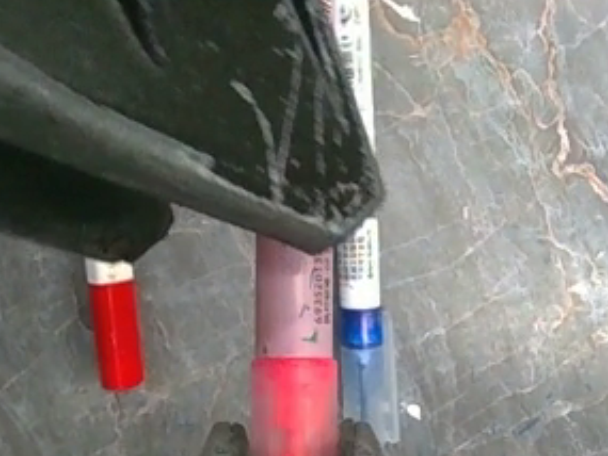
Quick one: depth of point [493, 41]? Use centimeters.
The camera is 25.7 centimeters from point [493, 41].
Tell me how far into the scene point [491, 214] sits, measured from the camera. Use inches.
I'd estimate 10.2 inches.
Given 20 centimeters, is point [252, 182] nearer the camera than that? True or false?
true
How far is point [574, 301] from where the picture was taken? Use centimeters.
Roughly 26.1 centimeters.
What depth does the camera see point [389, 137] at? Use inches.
Approximately 10.2 inches.
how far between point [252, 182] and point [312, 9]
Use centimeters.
About 2.2 centimeters apart.
